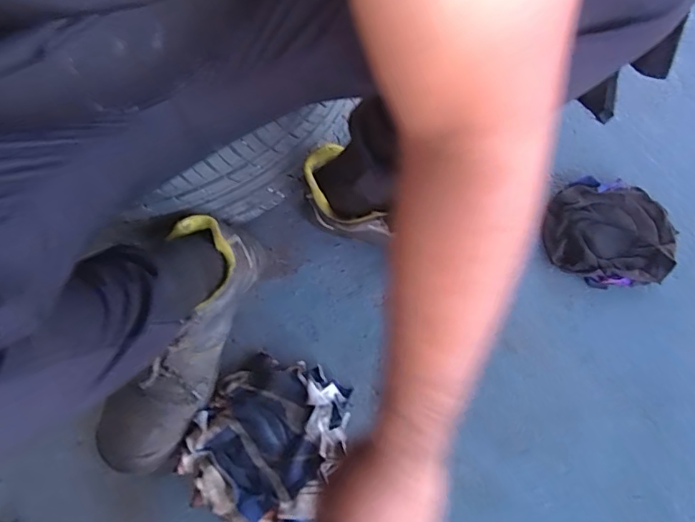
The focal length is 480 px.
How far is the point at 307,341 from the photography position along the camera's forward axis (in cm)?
61.7

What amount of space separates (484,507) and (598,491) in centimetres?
12.6

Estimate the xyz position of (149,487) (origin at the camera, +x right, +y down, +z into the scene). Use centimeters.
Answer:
(-21.8, 25.1, 58.9)

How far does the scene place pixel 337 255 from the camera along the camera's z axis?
2.115 ft

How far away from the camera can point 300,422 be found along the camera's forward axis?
0.580 m

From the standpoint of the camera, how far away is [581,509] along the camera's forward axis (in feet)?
1.674

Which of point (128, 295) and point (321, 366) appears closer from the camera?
point (128, 295)

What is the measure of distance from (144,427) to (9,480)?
7.29 inches

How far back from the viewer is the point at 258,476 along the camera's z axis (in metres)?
0.564

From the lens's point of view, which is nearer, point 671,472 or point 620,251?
point 671,472

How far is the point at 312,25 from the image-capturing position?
29.6cm

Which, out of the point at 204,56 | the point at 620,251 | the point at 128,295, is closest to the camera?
the point at 204,56

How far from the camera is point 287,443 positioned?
56.8cm

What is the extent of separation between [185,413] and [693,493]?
561mm

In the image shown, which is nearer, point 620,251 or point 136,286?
point 136,286

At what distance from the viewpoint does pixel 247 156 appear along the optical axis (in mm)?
553

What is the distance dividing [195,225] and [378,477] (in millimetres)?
348

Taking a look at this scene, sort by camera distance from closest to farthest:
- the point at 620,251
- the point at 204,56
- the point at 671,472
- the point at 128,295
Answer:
the point at 204,56 < the point at 128,295 < the point at 671,472 < the point at 620,251

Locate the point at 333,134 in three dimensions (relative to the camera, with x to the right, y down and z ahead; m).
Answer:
(-0.017, -0.172, 0.649)

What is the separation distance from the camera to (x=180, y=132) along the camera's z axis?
369 mm

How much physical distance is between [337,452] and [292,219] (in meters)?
0.304

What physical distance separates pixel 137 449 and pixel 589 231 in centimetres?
57.9

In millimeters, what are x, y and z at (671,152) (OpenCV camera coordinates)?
(457, -153, 626)
